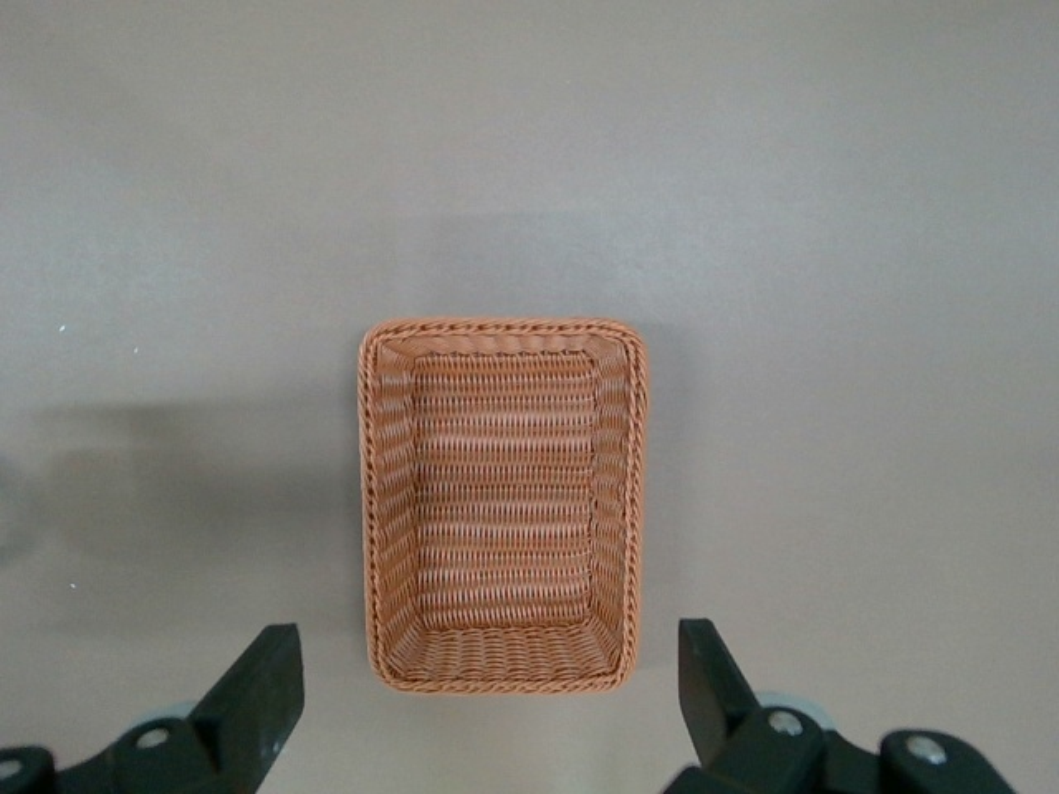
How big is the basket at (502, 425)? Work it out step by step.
Actual span ≈ 33.0 cm
Edges: (503, 320), (503, 692)
Span in pixels = 692 - 320 = 372 px
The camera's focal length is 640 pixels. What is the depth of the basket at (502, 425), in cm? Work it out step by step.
Depth = focal length · actual span / span in pixels = 640 · 33.0 / 372 = 56.8 cm
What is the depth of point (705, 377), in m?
0.597
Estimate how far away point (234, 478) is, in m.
0.612
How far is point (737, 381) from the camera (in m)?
0.597
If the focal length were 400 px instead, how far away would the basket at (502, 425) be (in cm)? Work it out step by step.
Depth = focal length · actual span / span in pixels = 400 · 33.0 / 372 = 35.5 cm
